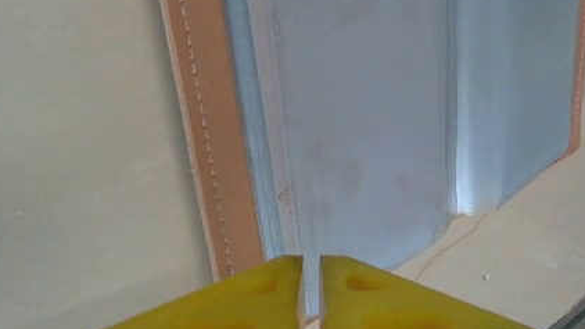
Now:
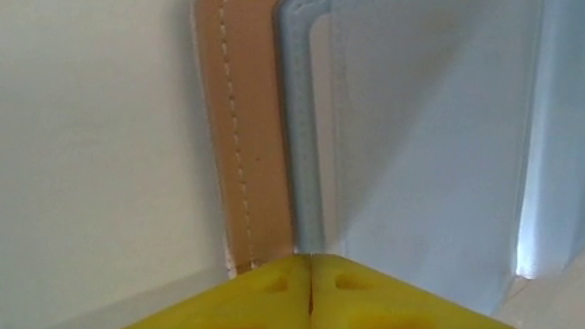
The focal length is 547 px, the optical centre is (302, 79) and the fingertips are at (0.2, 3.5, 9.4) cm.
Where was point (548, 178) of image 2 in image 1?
[475, 122]
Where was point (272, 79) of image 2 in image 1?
[219, 17]
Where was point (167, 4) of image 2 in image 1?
out of view
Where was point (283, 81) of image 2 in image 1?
[227, 18]
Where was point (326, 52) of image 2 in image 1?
out of view
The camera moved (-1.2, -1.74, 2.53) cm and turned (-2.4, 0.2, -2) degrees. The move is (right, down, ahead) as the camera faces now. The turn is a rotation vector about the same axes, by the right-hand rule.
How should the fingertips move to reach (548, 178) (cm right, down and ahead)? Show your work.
In image 1: (475, 122)
Lens distortion: small
With the camera's turn undone = (475, 122) rotated by (2.4, -0.2, 2) degrees = (471, 105)
Parallax in x = 471 − 548 = -77 px
Pixels from centre = 471 − 302 = 169 px
Depth = (focal length × move right − pixels from centre × move ahead) ÷ parallax = (547 × (-1.2) − 169 × 2.53) ÷ (-77) = (-656.4 − 427.57) ÷ (-77) = -1083.97 ÷ (-77) = 14.1 cm
Right of the camera = (x − centre x) × depth ÷ focal length = (548 − 302) × 14.1 ÷ 547 = 6.3 cm
Down from the camera = (y − centre y) × depth ÷ focal length = (178 − 79) × 14.1 ÷ 547 = 2.6 cm
Offset = (right, down, depth) − fingertips = (6.3, 2.6, 14.1) − (0.2, 3.5, 9.4) = (6.1, -0.9, 4.7) cm
If I closed now, would that point be between the fingertips? no
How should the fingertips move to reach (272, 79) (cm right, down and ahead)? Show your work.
In image 1: (219, 17)
Lens distortion: small
With the camera's turn undone = (219, 17) rotated by (2.4, -0.2, 2) degrees = (219, -9)
Parallax in y = -9 − 79 = -88 px
Pixels from centre = -9 − 79 = -88 px
Depth = (focal length × move down − pixels from centre × move ahead) ÷ parallax = (547 × (-1.74) − (-88) × 2.53) ÷ (-88) = (-951.78 − (-222.64)) ÷ (-88) = -729.14 ÷ (-88) = 8.3 cm
Right of the camera = (x − centre x) × depth ÷ focal length = (272 − 302) × 8.3 ÷ 547 = -0.5 cm
Down from the camera = (y − centre y) × depth ÷ focal length = (79 − 79) × 8.3 ÷ 547 = 0.0 cm
Offset = (right, down, depth) − fingertips = (-0.5, 0.0, 8.3) − (0.2, 3.5, 9.4) = (-0.7, -3.5, -1.1) cm
If I closed now, would that point be between the fingertips? no
